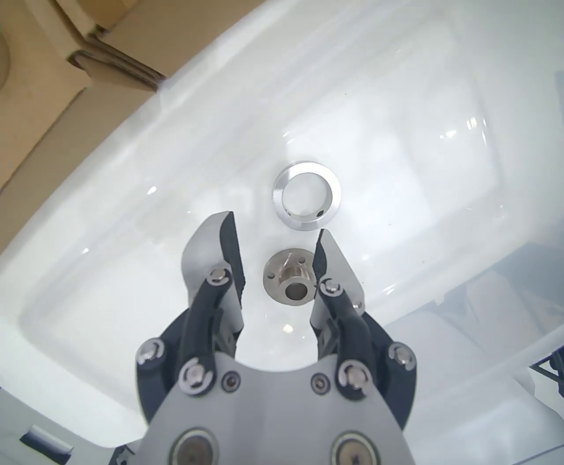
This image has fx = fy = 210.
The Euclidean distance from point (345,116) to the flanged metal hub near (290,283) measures 128 mm.
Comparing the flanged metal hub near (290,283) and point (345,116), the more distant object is the flanged metal hub near (290,283).
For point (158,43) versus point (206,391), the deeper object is point (158,43).
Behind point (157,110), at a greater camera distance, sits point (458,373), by 78 mm.
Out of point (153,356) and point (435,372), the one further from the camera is point (435,372).
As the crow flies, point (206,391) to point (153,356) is 24 mm.
